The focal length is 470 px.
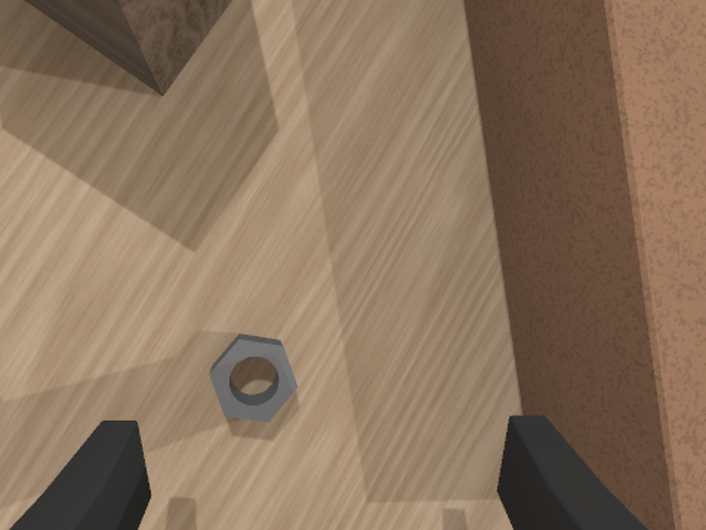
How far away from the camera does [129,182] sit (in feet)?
0.388

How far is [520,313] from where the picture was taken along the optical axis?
0.136 metres

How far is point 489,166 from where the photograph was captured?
0.140 meters

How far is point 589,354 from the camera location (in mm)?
112

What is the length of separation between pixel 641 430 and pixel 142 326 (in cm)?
11.6

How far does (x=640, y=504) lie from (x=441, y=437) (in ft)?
0.161

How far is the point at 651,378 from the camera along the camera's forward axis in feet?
0.314

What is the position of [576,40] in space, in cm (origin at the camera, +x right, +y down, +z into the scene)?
(4.6, -4.6, 10.1)

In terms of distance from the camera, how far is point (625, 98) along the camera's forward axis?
9.3 cm

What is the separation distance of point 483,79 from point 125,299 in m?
0.115

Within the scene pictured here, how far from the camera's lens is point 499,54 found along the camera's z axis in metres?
0.127

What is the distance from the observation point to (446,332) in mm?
139

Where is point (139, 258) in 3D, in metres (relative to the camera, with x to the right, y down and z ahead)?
(-0.055, -0.002, 0.119)
